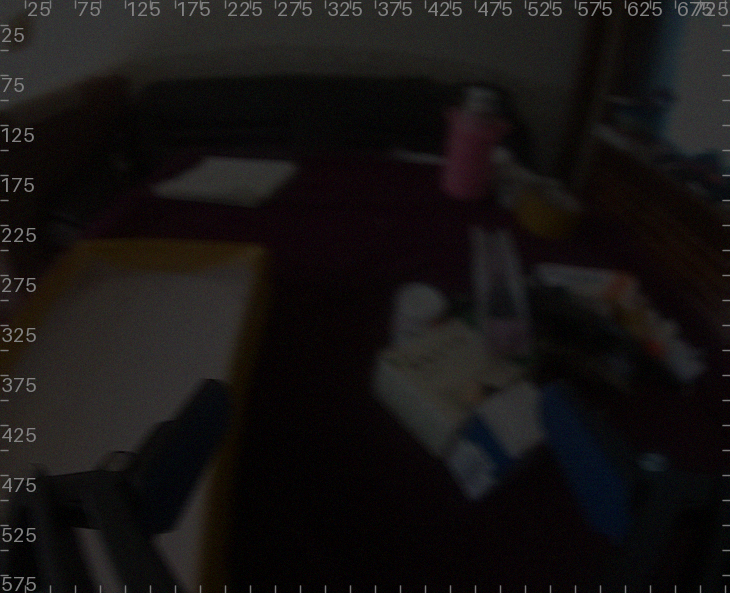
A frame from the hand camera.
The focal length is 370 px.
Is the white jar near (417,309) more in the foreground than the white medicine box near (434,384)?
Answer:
No
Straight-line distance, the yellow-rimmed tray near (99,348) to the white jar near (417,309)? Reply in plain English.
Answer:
About 9.4 inches, straight-line.
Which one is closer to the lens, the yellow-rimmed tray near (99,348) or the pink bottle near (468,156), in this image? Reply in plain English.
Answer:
The yellow-rimmed tray is closest.
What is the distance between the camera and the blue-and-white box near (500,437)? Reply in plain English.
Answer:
The blue-and-white box near (500,437) sits about 6.2 inches away.
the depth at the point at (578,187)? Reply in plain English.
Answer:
The camera is 54.0 inches from the point at (578,187).
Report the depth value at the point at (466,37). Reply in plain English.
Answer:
It's about 52.8 inches away.
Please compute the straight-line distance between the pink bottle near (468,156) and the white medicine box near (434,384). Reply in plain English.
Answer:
It's about 17.2 inches.
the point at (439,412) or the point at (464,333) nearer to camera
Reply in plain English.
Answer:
The point at (439,412) is closer to the camera.
